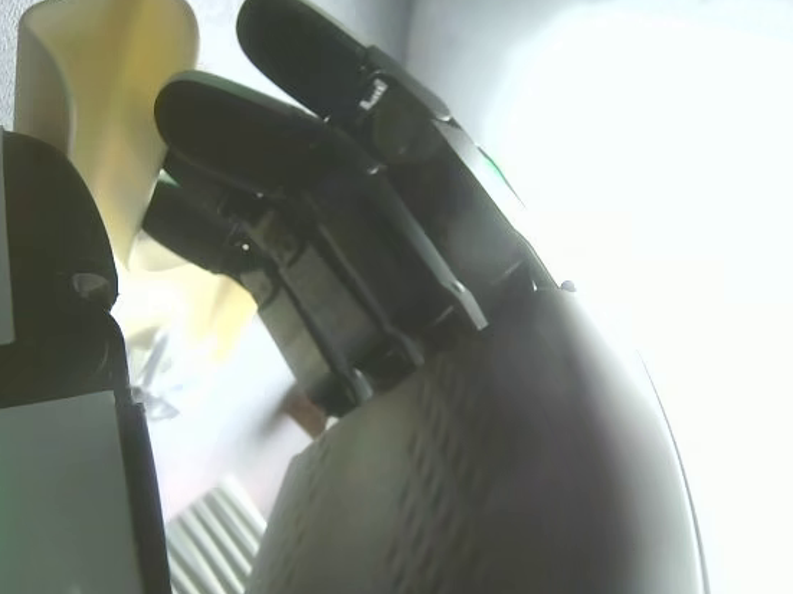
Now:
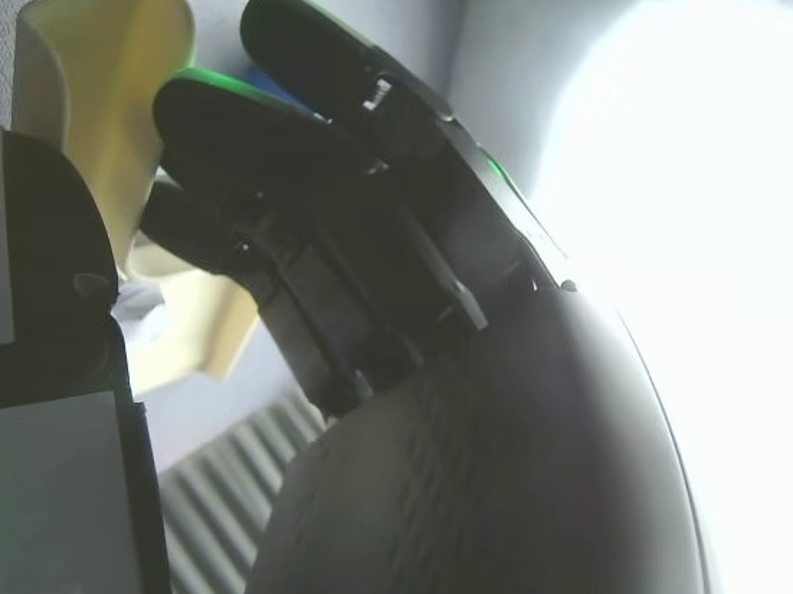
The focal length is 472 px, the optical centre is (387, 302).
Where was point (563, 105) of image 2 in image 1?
[508, 121]
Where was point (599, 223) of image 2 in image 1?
[554, 232]
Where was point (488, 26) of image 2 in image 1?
[431, 49]
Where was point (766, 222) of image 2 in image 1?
[708, 224]
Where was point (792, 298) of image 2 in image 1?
[742, 297]
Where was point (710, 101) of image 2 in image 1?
[641, 112]
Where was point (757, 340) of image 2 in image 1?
[715, 338]
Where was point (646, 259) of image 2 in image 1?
[602, 265]
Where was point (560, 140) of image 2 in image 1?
[509, 154]
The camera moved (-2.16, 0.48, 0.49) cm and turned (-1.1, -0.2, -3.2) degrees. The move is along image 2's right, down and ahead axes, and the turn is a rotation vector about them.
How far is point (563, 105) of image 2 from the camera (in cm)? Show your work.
Same point in image 1: (508, 121)
Lens distortion: small
Corrected for the turn = (508, 121) rotated by (1.1, 0.2, 3.2) degrees = (521, 118)
Parallax in x = 521 - 563 = -42 px
Pixels from centre = 521 - 387 = 134 px
Depth = (focal length * move right - pixels from centre * move ahead) / parallax = (472 * (-2.16) - 134 * 0.49) / (-42) = (-1019.52 - 65.66) / (-42) = -1085.18 / (-42) = 25.8 cm
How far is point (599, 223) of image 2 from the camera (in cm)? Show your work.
Same point in image 1: (554, 232)
Lens distortion: small
Corrected for the turn = (554, 232) rotated by (1.1, 0.2, 3.2) degrees = (560, 232)
Parallax in x = 560 - 599 = -39 px
Pixels from centre = 560 - 387 = 173 px
Depth = (focal length * move right - pixels from centre * move ahead) / parallax = (472 * (-2.16) - 173 * 0.49) / (-39) = (-1019.52 - 84.77) / (-39) = -1104.29 / (-39) = 28.3 cm
